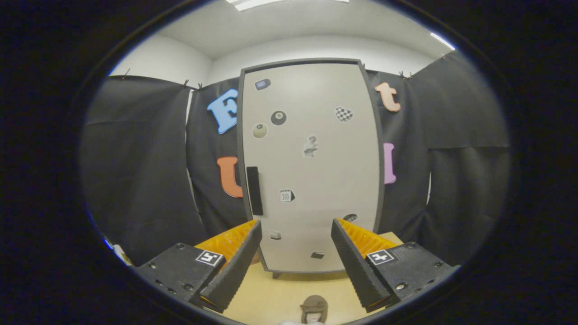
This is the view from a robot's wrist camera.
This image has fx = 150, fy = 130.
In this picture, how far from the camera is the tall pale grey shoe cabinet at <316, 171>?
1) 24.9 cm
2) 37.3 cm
2)

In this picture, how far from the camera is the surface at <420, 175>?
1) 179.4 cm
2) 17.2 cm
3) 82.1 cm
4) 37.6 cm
3)

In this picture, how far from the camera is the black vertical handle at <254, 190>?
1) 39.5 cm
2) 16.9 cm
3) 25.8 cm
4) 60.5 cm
1)

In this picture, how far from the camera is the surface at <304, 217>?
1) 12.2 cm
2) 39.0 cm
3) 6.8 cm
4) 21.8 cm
2)

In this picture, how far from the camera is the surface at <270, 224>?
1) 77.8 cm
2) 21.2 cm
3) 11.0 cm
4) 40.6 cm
4)

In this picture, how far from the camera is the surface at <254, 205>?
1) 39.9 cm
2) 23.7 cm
1)

